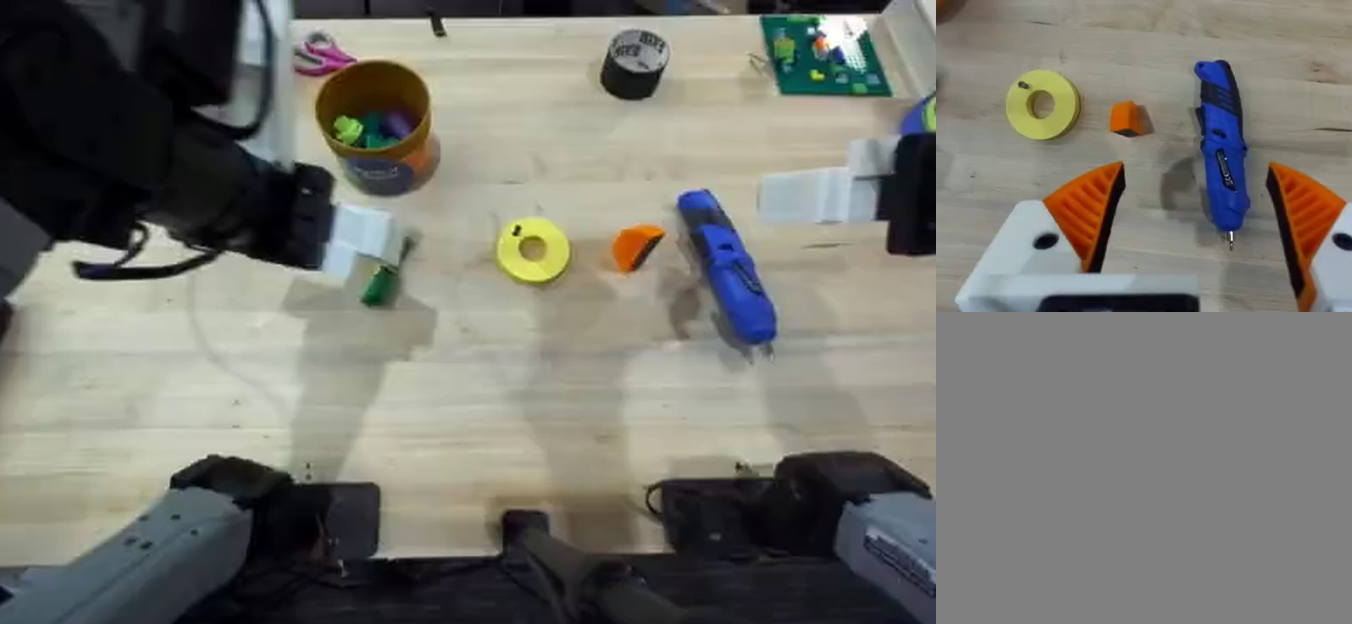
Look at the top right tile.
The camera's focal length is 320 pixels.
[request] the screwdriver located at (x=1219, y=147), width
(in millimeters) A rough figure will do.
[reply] Roughly 53 mm.
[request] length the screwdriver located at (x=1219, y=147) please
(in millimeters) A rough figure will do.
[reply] Roughly 204 mm.
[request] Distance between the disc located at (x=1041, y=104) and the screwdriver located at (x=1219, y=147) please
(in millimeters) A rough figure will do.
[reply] Roughly 241 mm.
